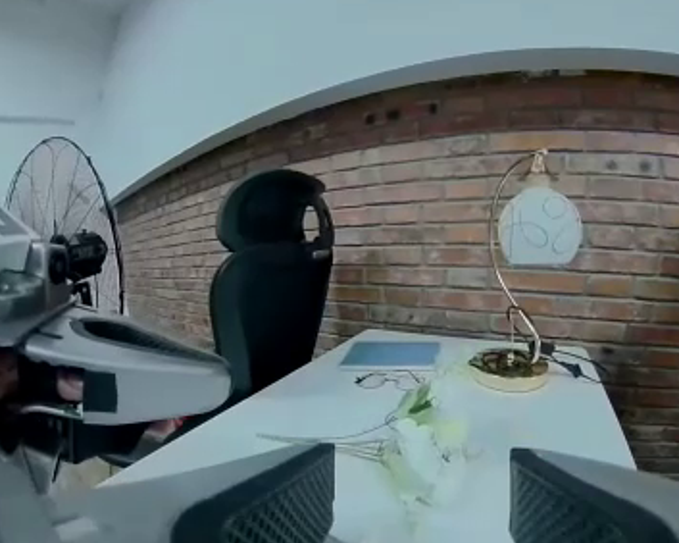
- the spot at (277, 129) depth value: 41.0 inches
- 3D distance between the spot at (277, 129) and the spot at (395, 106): 18.1 inches
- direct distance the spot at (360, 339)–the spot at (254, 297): 13.5 inches
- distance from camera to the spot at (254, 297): 19.6 inches
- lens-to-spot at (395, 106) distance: 30.4 inches
